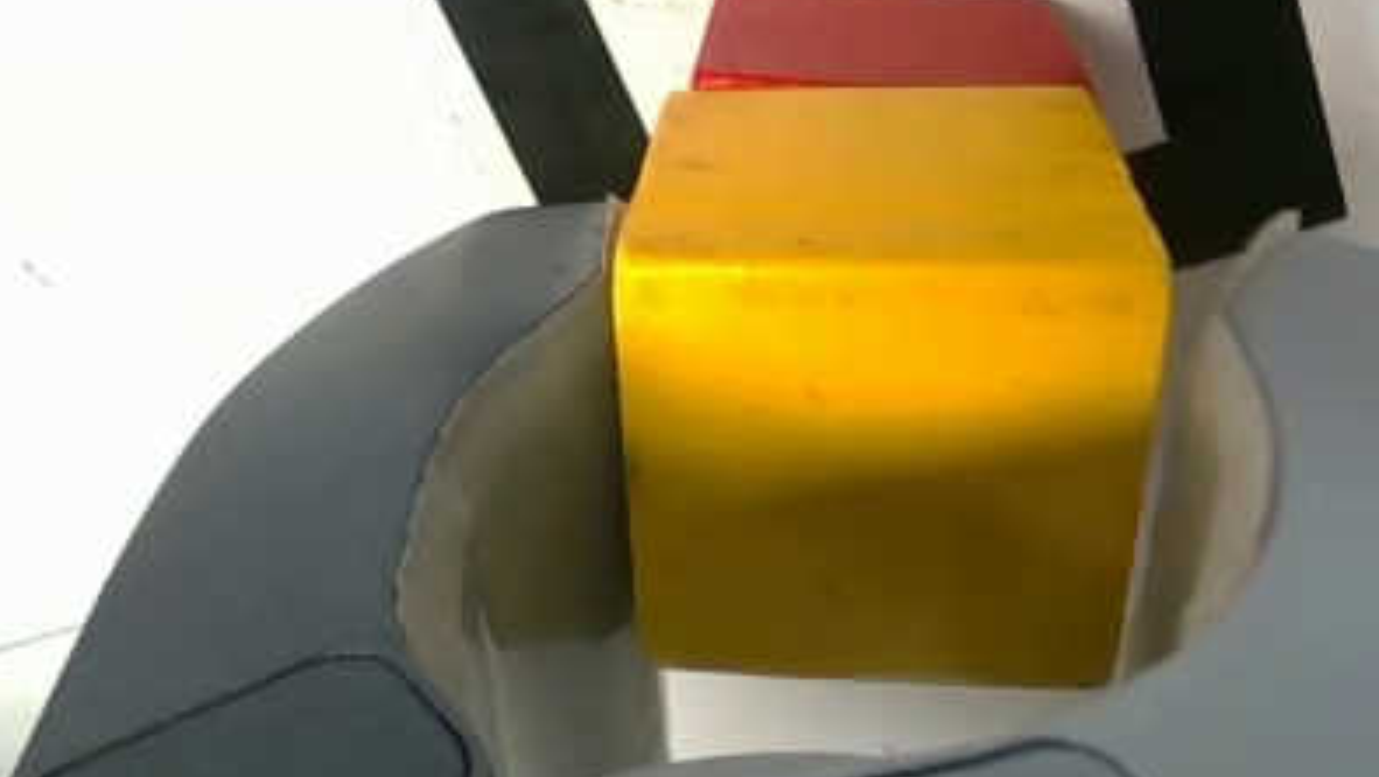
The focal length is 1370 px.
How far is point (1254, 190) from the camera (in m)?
0.17
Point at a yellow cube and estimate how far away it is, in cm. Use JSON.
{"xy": [887, 379], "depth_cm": 9.8}
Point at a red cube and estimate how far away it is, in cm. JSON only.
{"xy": [890, 33], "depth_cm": 15.1}
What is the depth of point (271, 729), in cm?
7.1
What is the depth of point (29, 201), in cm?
19.9
